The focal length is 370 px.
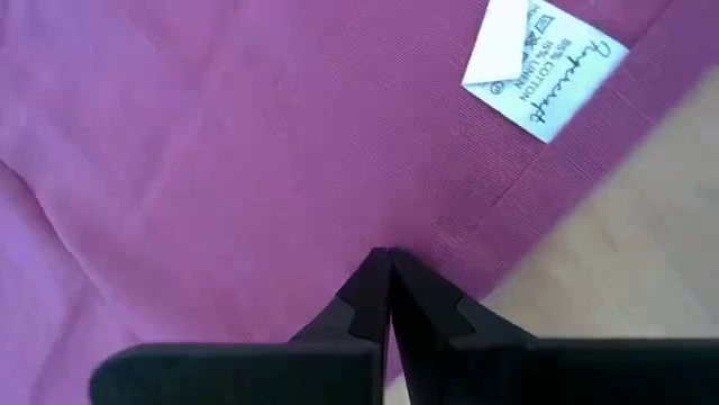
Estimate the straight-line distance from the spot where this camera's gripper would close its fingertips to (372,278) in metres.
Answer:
0.03

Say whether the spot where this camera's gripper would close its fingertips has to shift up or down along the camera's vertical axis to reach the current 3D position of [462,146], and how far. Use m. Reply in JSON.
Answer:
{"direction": "up", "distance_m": 0.034}

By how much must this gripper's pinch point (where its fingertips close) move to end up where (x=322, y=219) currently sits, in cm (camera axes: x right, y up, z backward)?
(-2.2, 1.3, -0.8)

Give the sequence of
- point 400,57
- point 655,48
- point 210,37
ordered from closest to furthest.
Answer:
point 655,48
point 400,57
point 210,37

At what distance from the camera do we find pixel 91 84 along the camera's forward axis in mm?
149

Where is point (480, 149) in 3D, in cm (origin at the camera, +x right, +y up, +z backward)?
(3.3, 1.5, -9.8)

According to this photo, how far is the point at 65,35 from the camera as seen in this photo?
152 mm

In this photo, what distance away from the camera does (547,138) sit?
3.61 inches

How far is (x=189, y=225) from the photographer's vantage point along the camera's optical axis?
5.37 inches

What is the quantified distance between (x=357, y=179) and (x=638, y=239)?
0.242ft

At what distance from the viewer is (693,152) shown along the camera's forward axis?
0.08 metres

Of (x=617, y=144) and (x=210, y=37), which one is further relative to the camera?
(x=210, y=37)

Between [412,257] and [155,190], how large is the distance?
0.10 meters

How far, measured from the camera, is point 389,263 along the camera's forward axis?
9.2 cm

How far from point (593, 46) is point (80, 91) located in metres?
0.18

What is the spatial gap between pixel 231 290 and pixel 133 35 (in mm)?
104

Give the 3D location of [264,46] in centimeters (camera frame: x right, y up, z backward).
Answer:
(-3.0, 5.1, -11.8)

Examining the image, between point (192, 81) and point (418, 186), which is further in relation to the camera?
point (192, 81)

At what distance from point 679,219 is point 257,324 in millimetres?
126

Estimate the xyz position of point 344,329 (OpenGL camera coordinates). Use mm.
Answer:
(-2, -21, -60)

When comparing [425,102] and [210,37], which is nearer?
[425,102]

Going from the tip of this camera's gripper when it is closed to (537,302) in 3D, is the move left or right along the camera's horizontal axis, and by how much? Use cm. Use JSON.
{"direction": "right", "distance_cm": 3.8}

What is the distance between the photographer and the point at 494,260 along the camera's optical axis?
0.10 m

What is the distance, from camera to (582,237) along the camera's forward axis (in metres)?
0.09

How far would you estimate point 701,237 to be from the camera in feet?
0.27

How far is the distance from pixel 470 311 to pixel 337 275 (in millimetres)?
57

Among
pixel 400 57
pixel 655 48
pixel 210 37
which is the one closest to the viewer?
pixel 655 48
